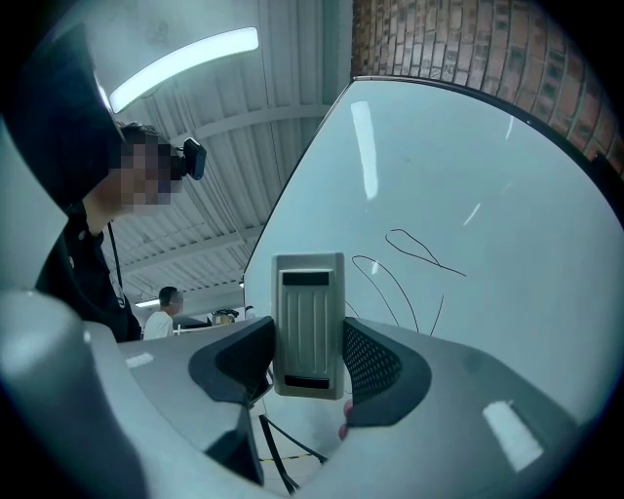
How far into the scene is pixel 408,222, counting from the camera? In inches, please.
7.0
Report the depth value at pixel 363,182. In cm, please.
25.2
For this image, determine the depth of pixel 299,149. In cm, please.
147.2
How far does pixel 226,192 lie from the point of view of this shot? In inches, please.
63.0
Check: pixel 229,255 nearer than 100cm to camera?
No
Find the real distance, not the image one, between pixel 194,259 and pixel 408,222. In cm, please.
304.2
